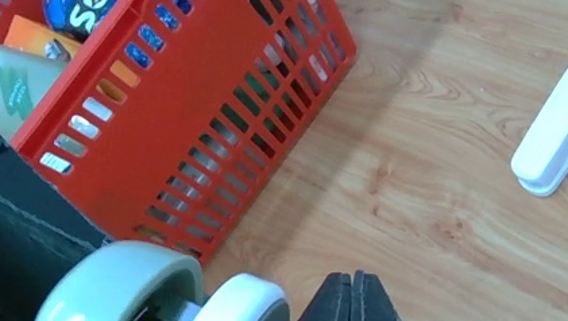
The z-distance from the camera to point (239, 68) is forty-nine centimetres.
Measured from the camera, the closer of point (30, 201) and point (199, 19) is point (30, 201).
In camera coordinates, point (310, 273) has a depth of fifty centimetres.
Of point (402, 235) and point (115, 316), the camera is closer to point (115, 316).
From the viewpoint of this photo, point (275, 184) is fifty-eight centimetres away.
